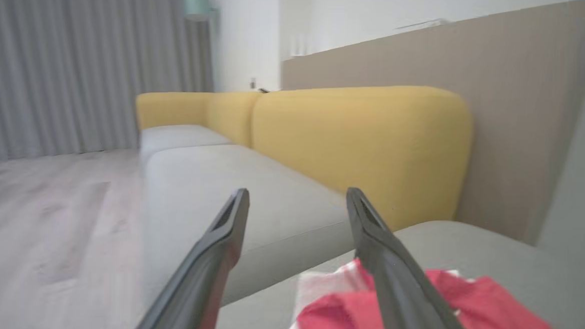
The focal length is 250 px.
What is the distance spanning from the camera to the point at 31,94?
2476 mm

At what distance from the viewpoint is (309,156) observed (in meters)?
1.00

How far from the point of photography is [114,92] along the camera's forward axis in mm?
2852

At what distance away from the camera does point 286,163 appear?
1.18 m

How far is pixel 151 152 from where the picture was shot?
148.6 centimetres

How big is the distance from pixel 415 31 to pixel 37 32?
3493 mm

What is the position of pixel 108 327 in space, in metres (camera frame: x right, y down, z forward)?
(-0.530, 0.471, 0.663)

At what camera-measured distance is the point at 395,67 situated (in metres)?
0.99

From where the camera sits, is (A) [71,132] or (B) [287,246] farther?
(A) [71,132]

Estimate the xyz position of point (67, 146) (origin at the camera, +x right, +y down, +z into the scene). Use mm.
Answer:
(-2536, -208, 2710)

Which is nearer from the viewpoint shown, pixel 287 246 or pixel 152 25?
pixel 287 246

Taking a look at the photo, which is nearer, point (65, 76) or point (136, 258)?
point (136, 258)

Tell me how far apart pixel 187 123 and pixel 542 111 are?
2.62m

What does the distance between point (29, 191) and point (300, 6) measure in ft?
7.52

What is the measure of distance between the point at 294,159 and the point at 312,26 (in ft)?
4.03

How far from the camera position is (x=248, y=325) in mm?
285

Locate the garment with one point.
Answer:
[477,305]

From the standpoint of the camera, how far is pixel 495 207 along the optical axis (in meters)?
0.72
